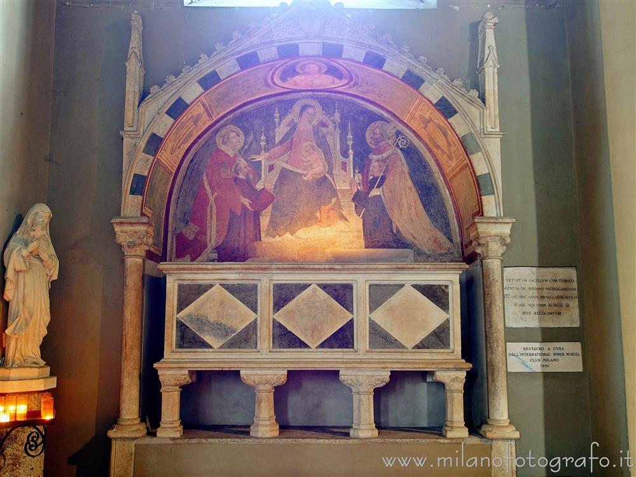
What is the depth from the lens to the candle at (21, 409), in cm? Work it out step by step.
Edge pixels: (22, 395), (21, 420)
Physical span across the line of sight ≈ 20.4 cm
Span in the image = sqrt((22 - 21)^2 + (420 - 395)^2) = 25 px
Focal length ≈ 650 px
Depth = focal length * physical span / span in the image = 650 * 20.4 / 25 = 530.4 cm
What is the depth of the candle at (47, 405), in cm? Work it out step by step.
Edge pixels: (47, 392), (47, 421)
Physical span across the line of sight ≈ 23.5 cm
Span in the image = 421 - 392 = 29 px
Depth = focal length * physical span / span in the image = 650 * 23.5 / 29 = 526.7 cm
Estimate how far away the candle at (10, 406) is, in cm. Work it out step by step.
Edge pixels: (10, 395), (11, 421)
Physical span across the line of sight ≈ 20.4 cm
Span in the image = sqrt((11 - 10)^2 + (421 - 395)^2) = 26 px
Depth = focal length * physical span / span in the image = 650 * 20.4 / 26 = 510.0 cm
